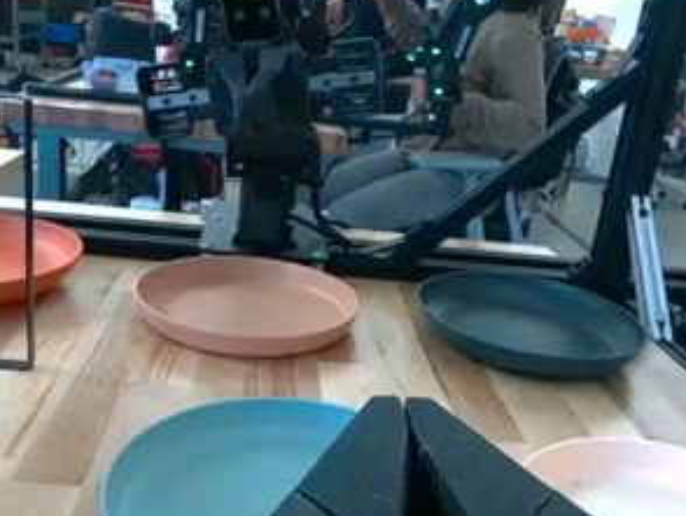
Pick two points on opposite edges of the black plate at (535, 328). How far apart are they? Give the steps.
Physical span ≈ 19.0 cm
Edges: (423, 307), (646, 345)
Span in pixels = √((646 − 423)² + (345 − 307)²) = 226 px
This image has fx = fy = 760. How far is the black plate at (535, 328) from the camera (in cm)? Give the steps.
Distance = focal length × physical span ÷ span in pixels = 760 × 19.0 ÷ 226 = 63.9 cm
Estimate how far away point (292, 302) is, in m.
0.682
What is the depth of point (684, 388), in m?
0.602
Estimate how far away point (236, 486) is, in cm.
41.4
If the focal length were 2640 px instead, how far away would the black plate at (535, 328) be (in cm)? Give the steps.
Distance = focal length × physical span ÷ span in pixels = 2640 × 19.0 ÷ 226 = 221.9 cm
